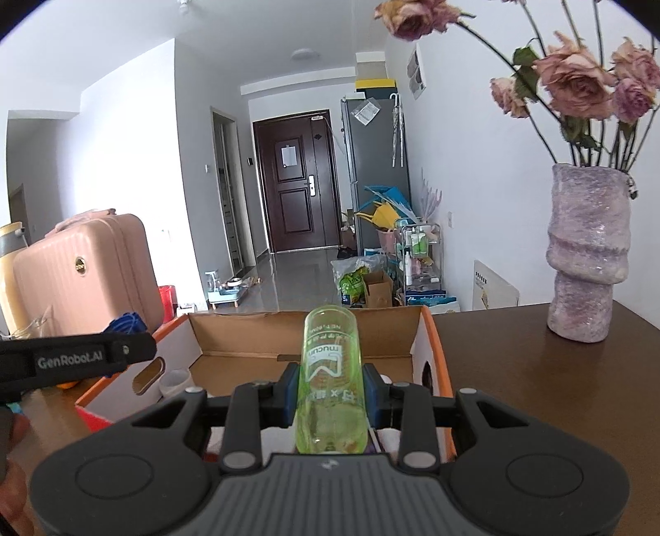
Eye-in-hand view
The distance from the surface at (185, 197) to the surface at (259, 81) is 2.50 metres.
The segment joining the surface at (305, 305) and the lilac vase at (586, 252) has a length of 2.47 metres.
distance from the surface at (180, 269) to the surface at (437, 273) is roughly 2.18 metres
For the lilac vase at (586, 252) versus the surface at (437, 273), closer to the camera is the lilac vase at (586, 252).
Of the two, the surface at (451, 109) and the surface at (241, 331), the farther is the surface at (451, 109).
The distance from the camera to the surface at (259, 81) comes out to 3.50 metres.
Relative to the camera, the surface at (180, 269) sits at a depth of 2.58 metres.
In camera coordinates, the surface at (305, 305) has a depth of 2.68 metres.
